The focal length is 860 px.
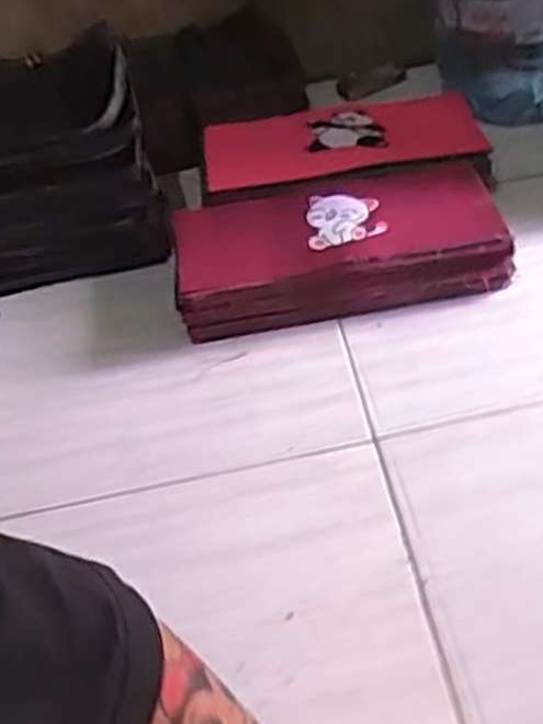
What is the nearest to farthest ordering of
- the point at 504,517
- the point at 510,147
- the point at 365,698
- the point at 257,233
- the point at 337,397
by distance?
the point at 365,698, the point at 504,517, the point at 337,397, the point at 257,233, the point at 510,147

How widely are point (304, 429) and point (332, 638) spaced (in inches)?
8.54

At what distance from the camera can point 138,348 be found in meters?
0.930

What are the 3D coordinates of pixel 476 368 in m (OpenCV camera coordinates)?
(0.203, 0.006, 0.833)

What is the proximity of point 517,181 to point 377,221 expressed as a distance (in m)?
0.275

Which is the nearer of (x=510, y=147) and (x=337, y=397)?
(x=337, y=397)

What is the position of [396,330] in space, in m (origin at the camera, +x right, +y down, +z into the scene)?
(0.131, -0.034, 0.884)

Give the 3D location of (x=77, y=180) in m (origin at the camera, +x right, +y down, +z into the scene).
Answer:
(-0.204, -0.195, 0.940)

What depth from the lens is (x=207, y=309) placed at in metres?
0.887

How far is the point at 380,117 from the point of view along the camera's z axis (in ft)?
3.409

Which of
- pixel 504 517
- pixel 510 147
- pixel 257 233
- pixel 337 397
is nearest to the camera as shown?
pixel 504 517

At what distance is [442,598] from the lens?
0.666 meters

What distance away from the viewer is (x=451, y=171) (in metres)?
0.964

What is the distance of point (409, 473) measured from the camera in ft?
2.487

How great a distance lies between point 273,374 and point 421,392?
152 millimetres

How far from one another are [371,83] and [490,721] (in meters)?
0.923

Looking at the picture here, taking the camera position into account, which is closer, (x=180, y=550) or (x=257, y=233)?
(x=180, y=550)

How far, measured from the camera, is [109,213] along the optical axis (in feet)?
3.203

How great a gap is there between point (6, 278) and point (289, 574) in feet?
1.699

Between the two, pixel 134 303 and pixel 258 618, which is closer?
pixel 258 618

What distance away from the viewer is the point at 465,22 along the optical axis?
1.059 m

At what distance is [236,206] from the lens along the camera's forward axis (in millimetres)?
966

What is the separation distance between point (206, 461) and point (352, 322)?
0.222 meters
